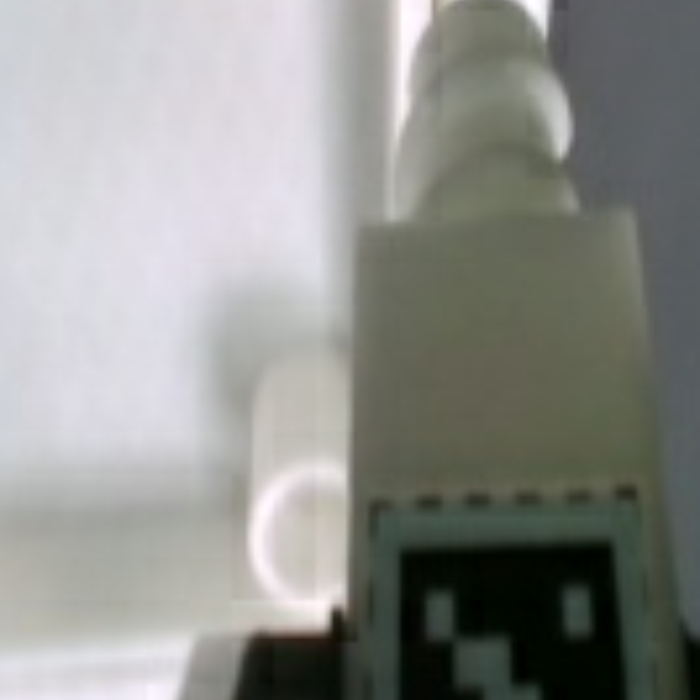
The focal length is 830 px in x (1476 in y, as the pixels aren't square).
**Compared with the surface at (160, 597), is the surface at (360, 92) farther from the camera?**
no

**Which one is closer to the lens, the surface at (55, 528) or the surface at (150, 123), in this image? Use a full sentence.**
Of the surface at (55, 528) and the surface at (150, 123), the camera is closer to the surface at (150, 123).

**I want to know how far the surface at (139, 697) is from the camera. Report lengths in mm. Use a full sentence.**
From the viewpoint of this photo, the surface at (139, 697) is 224 mm away.

